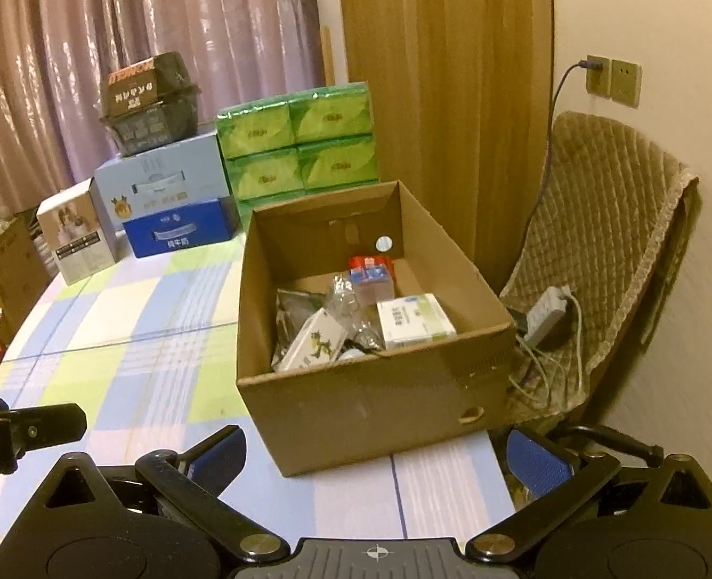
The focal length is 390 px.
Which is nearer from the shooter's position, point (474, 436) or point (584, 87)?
point (474, 436)

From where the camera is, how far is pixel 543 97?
0.842 meters

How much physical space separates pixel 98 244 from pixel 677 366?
1.192m

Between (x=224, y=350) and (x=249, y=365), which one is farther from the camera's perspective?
(x=224, y=350)

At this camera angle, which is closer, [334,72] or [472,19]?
[472,19]

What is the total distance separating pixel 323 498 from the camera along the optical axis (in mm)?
315

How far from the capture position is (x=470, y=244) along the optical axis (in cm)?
106.7

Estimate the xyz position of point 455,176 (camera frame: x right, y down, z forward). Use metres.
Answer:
(0.244, -0.286, 0.947)

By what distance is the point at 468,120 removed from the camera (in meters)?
0.869

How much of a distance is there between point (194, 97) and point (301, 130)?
0.746 ft

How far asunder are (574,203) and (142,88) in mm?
883

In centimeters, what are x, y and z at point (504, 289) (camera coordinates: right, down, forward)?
(41.1, -0.5, 105.3)

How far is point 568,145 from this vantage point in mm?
744

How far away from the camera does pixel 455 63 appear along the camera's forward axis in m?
0.784

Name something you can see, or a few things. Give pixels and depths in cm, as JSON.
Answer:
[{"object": "open cardboard box", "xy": [367, 397], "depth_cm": 29.3}, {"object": "red-capped packet", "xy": [373, 269], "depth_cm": 53.1}, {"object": "white-and-green medicine box", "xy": [415, 320], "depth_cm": 42.7}, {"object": "small white carton", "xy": [314, 346], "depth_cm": 37.0}, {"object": "padded chair", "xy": [602, 264], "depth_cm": 67.5}]

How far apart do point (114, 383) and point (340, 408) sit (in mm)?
372

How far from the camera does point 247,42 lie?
53.62 inches

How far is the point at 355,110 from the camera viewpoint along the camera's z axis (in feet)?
2.030
